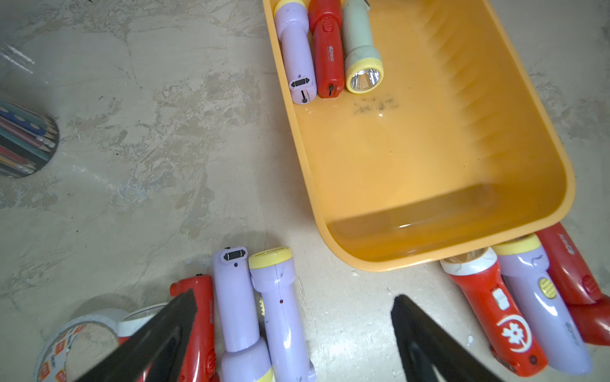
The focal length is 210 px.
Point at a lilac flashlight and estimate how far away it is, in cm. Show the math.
Position in the image: (272, 264)
Edge pixels: (264, 321), (299, 314)
Span in the image = √((299 − 264)² + (321 − 314)²) = 36 px
True span ≈ 3.4 cm
Distance from the camera = focal length × true span ÷ span in the image = 210 × 3.4 ÷ 36 = 19.8 cm
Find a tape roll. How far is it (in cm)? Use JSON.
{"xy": [124, 322], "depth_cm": 18.9}
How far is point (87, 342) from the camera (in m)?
0.224
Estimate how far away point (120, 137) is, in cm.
27.6
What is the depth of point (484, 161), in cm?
26.4
